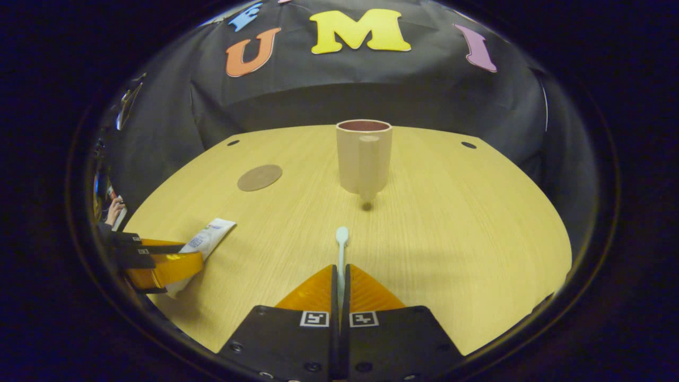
the camera and the pale toothbrush at (341, 246) more than 0.4 metres apart?
No
How far does the toothpaste at (207, 240) lie from the point of view of this shot, in m?
Roughly 0.172 metres
How far off is the pale toothbrush at (341, 246) from the beige cup at (364, 157), in m?
Roughly 0.109 metres
whats closer to the camera the surface at (323, 174) or the beige cup at (364, 157)
The beige cup at (364, 157)
distance camera the surface at (259, 281)
Answer in m.
Roughly 0.144 metres
Distance, the surface at (420, 113) to the surface at (323, 174), in m?
Roughly 0.473 metres
